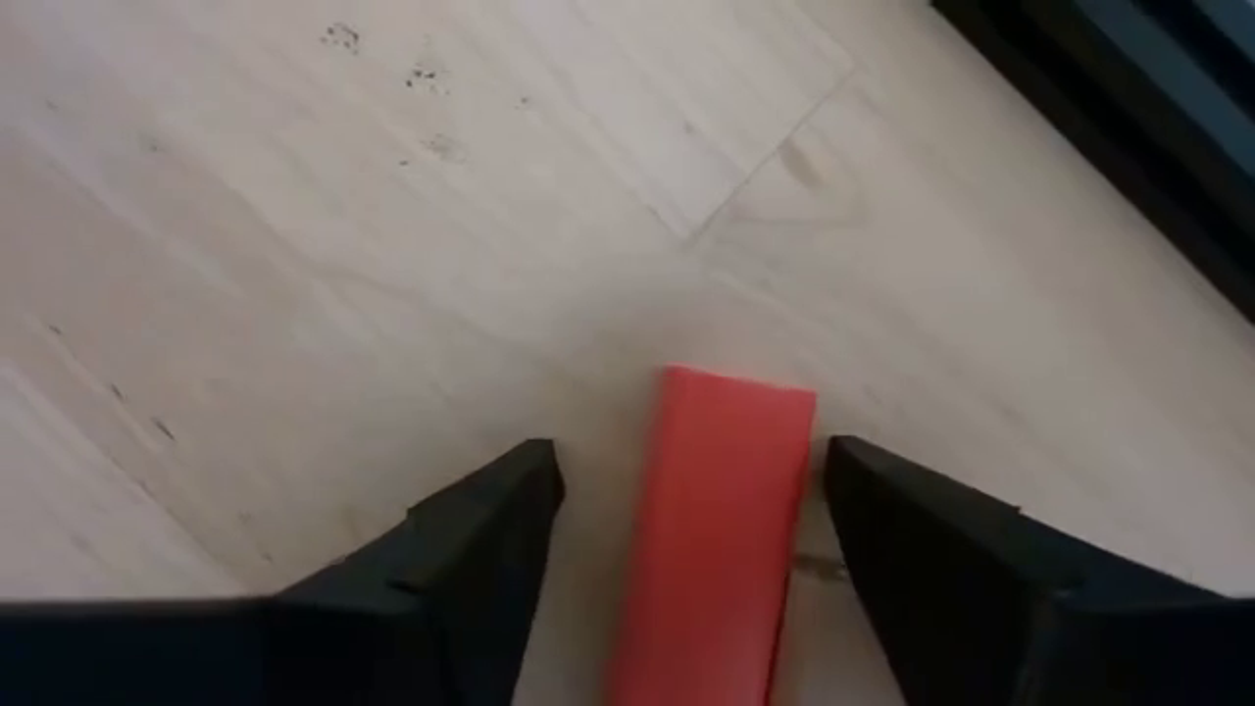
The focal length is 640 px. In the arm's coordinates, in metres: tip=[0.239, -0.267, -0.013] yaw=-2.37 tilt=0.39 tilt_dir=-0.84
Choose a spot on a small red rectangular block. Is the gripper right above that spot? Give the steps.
Small red rectangular block: pixel (730, 442)
Where the gripper would land: (692, 464)
Gap right in the image ≈ 0.004 m
Gap up in the image ≈ 0.006 m
Image right, in the arm's axes = (cos(yaw), sin(yaw)) = (cos(-2.37), sin(-2.37)) = (-0.717, -0.697)
Image up, in the arm's axes = (-sin(yaw), cos(yaw)) = (0.697, -0.717)
Move = gap right × image right + gap up × image up = 0.004 × (-0.717, -0.697) + 0.006 × (0.697, -0.717) = (0.001, -0.007) m
New position = tip + move = (0.239, -0.267) + (0.001, -0.007) = (0.240, -0.274) m
Distance to move = √(0.001² + (-0.007)²) = 0.007 m
Lined up (within 0.02 m)? 0.007 < 0.02, so yes
